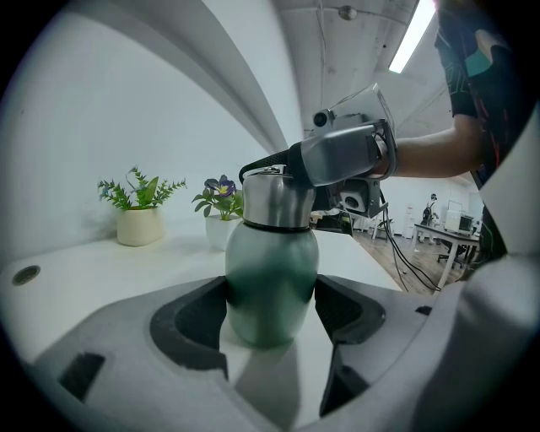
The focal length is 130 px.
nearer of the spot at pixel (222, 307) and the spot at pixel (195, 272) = spot at pixel (222, 307)
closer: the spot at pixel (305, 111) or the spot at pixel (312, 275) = spot at pixel (312, 275)
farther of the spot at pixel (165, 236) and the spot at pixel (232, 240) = spot at pixel (165, 236)
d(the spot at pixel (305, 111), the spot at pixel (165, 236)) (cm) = 359.0
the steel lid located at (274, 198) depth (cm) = 6.4
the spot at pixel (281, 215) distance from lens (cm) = 6.6
